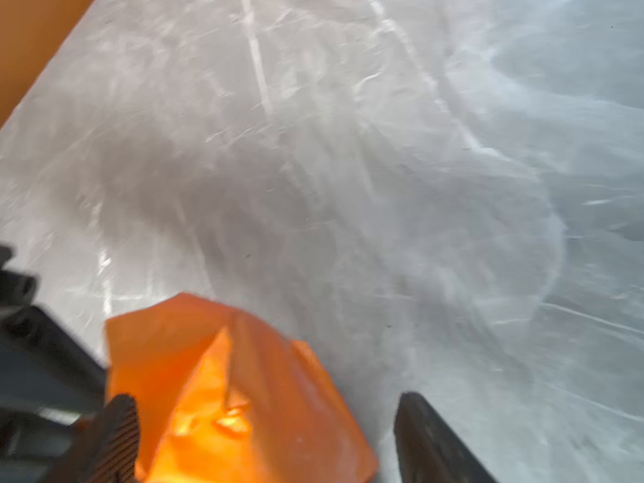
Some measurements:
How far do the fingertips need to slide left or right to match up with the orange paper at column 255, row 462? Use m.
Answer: Left by 0.004 meters.
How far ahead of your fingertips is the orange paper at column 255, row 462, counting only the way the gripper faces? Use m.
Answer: 0.018 meters.
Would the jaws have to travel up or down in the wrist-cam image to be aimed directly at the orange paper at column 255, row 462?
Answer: Down.
